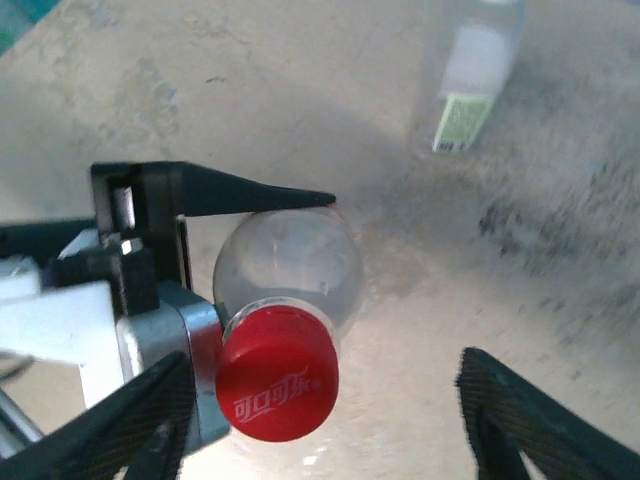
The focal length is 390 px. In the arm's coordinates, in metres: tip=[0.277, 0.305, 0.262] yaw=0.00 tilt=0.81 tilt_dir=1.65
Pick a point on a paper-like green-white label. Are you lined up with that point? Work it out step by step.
Paper-like green-white label: at (465, 114)
Going straight down, the gripper lands at: (326, 371)
Offset right in the image ≈ 0.092 m
Offset up in the image ≈ 0.182 m
Image right, in the arm's axes = (cos(yaw), sin(yaw)) = (cos(0.00), sin(0.00)) = (1.000, 0.000)
Image up, in the arm's axes = (-sin(yaw), cos(yaw)) = (0.000, 1.000)
Move = offset right · image right + offset up · image up = 0.092 · (1.000, 0.000) + 0.182 · (0.000, 1.000) = (0.092, 0.182) m
Target = tip + move = (0.277, 0.305) + (0.092, 0.182) = (0.369, 0.487) m
Length of the move = √(0.092² + 0.182²) = 0.204 m
Lined up (within 0.02 m)? 0.204 ≥ 0.02, so no
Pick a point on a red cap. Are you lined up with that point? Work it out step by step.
Red cap: at (276, 377)
Going straight down, the gripper lands at: (326, 371)
Offset right in the image ≈ -0.011 m
Offset up in the image ≈ -0.002 m
Image right, in the arm's axes = (cos(yaw), sin(yaw)) = (cos(0.00), sin(0.00)) = (1.000, 0.000)
Image up, in the arm's axes = (-sin(yaw), cos(yaw)) = (0.000, 1.000)
Move = offset right · image right + offset up · image up = -0.011 · (1.000, 0.000) + (-0.002) · (0.000, 1.000) = (-0.011, -0.002) m
Target = tip + move = (0.277, 0.305) + (-0.011, -0.002) = (0.266, 0.303) m
Length of the move = √((-0.011)² + (-0.002)²) = 0.011 m
Lined up (within 0.02 m)? 0.011 < 0.02, so yes
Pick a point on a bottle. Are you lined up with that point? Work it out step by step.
Bottle: at (290, 272)
Going straight down, the gripper lands at: (326, 371)
Offset right in the image ≈ -0.017 m
Offset up in the image ≈ 0.036 m
Image right, in the arm's axes = (cos(yaw), sin(yaw)) = (cos(0.00), sin(0.00)) = (1.000, 0.000)
Image up, in the arm's axes = (-sin(yaw), cos(yaw)) = (0.000, 1.000)
Move = offset right · image right + offset up · image up = -0.017 · (1.000, 0.000) + 0.036 · (0.000, 1.000) = (-0.017, 0.036) m
Target = tip + move = (0.277, 0.305) + (-0.017, 0.036) = (0.260, 0.341) m
Length of the move = √((-0.017)² + 0.036²) = 0.040 m
Lined up (within 0.02 m)? 0.040 ≥ 0.02, so no
